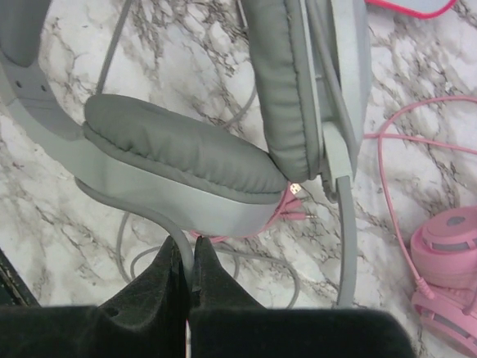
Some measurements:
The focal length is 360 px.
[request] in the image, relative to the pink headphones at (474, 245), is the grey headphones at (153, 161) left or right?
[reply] Left.
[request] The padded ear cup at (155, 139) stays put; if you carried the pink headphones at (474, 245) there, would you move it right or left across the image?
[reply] Left.
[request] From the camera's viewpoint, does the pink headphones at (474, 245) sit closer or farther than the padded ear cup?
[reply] Farther.
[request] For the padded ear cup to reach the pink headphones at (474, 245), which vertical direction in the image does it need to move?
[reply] Down.
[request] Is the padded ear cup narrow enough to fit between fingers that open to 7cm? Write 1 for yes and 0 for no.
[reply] 1
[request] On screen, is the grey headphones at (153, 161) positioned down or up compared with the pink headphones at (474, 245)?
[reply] Up.
